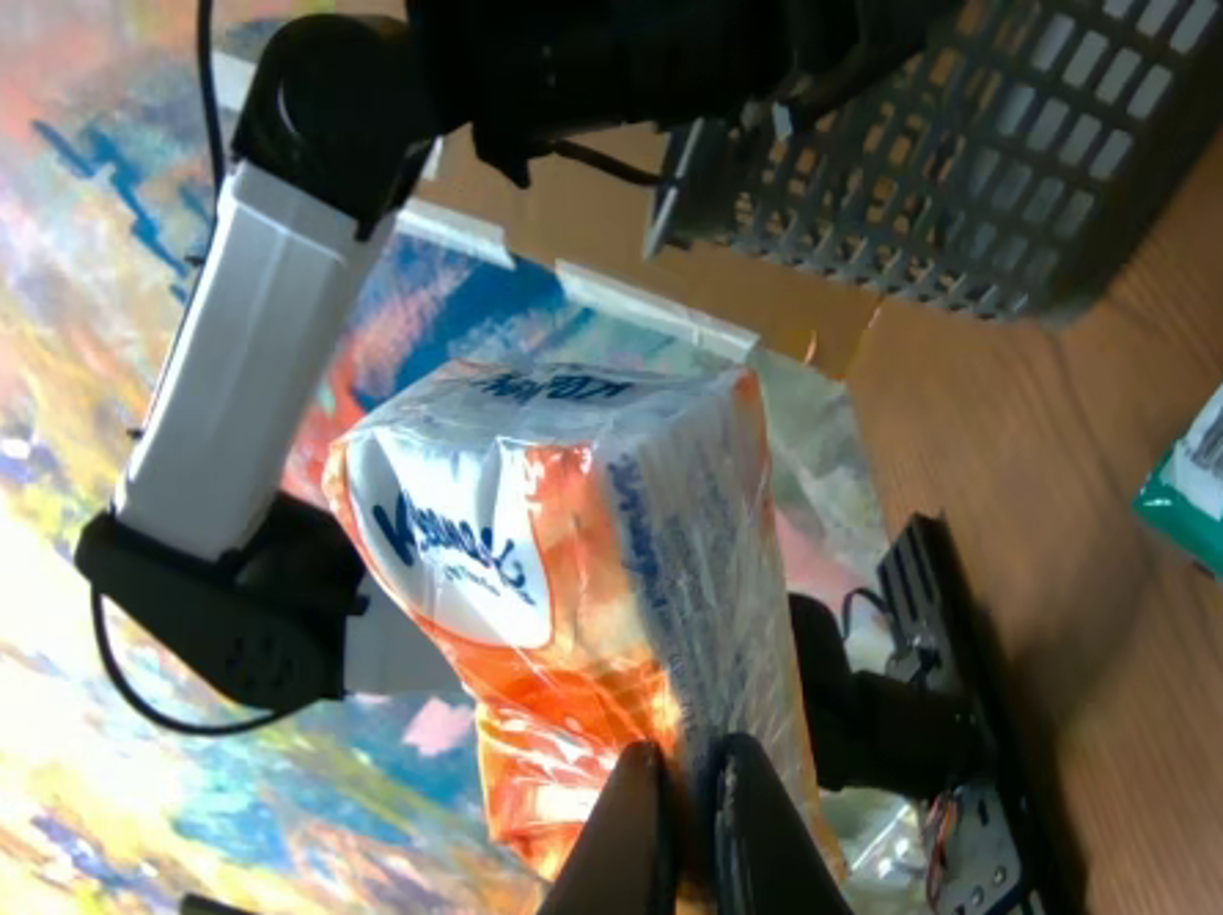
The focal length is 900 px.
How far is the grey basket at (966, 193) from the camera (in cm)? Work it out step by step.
True size ≈ 30.5 cm
Edges: (666, 159), (1191, 159)
Apparent size = 1191 − 666 = 525 px
Distance from the camera = focal length × true size / apparent size = 900 × 30.5 / 525 = 52.3 cm
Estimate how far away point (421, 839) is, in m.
1.589
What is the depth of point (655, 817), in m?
0.076
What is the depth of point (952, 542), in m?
0.642
